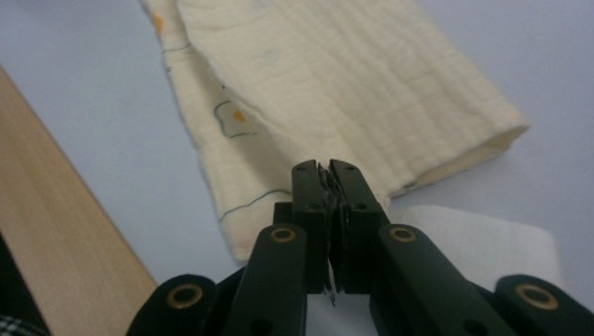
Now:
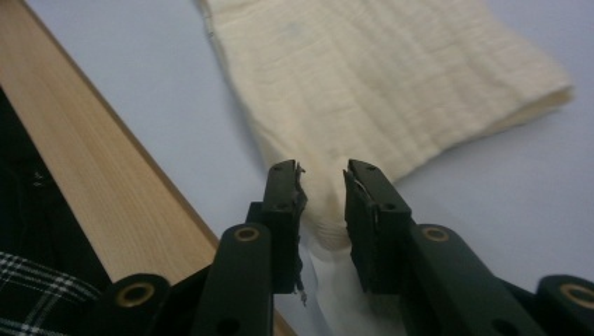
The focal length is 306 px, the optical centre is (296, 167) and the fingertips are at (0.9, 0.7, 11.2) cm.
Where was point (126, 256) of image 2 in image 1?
[69, 306]
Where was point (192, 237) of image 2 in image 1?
[140, 284]
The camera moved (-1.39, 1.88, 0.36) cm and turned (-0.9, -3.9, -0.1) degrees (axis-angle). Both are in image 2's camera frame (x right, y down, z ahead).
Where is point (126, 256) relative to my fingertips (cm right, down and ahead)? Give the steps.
In image 1: (69, 306)
Lens distortion: small
Without the rotation = (69, 306) rotated by (0.9, 3.9, 0.1) degrees = (101, 294)
Shift in y = 294 - 256 = 38 px
Pixels from centre = 294 - 167 = 127 px
Depth = (focal length * move down - pixels from centre * move ahead) / shift = (306 * 1.88 - 127 * 0.36) / 38 = (575.28 - 45.72) / 38 = 529.56 / 38 = 13.9 cm
Right of the camera = (x - centre x) * depth / focal length = (126 - 296) * 13.9 / 306 = -7.7 cm
Down from the camera = (y - centre y) * depth / focal length = (256 - 167) * 13.9 / 306 = 4.0 cm
Offset = (right, down, depth) - fingertips = (-7.7, 4.0, 13.9) - (0.9, 0.7, 11.2) = (-8.6, 3.3, 2.7) cm
Between the fingers? no
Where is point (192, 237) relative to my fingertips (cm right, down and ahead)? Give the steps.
In image 1: (140, 284)
Lens distortion: small
Without the rotation = (140, 284) rotated by (0.9, 3.9, 0.1) degrees = (166, 275)
Shift in y = 275 - 237 = 38 px
Pixels from centre = 275 - 167 = 108 px
Depth = (focal length * move down - pixels from centre * move ahead) / shift = (306 * 1.88 - 108 * 0.36) / 38 = (575.28 - 38.88) / 38 = 536.4 / 38 = 14.1 cm
Right of the camera = (x - centre x) * depth / focal length = (192 - 296) * 14.1 / 306 = -4.8 cm
Down from the camera = (y - centre y) * depth / focal length = (237 - 167) * 14.1 / 306 = 3.2 cm
Offset = (right, down, depth) - fingertips = (-4.8, 3.2, 14.1) - (0.9, 0.7, 11.2) = (-5.7, 2.5, 2.9) cm
Between the fingers? no
